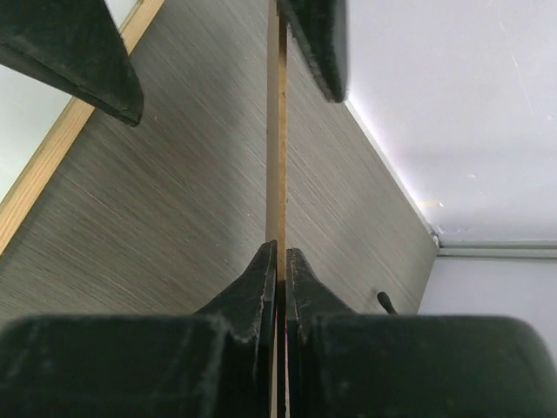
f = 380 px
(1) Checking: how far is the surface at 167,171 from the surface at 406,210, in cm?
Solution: That's roughly 47.3 cm.
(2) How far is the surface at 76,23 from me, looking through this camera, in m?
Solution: 0.137 m or so.
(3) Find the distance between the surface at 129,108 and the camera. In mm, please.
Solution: The camera is 160 mm from the surface at 129,108.
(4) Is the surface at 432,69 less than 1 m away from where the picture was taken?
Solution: Yes
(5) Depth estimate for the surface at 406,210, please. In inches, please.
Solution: Depth: 27.8 in.
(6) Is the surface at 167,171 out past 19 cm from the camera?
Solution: Yes
